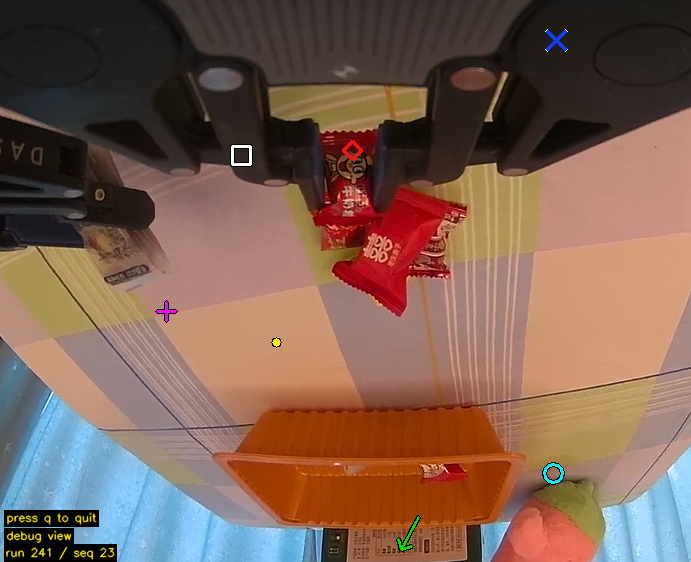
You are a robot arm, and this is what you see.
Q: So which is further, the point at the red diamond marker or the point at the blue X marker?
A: The point at the red diamond marker sits farther back.
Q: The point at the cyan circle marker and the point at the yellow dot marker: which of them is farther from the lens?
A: I think the point at the cyan circle marker.
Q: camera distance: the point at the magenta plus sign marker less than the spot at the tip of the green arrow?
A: Yes
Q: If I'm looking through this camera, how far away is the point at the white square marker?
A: I'd say 90 mm.
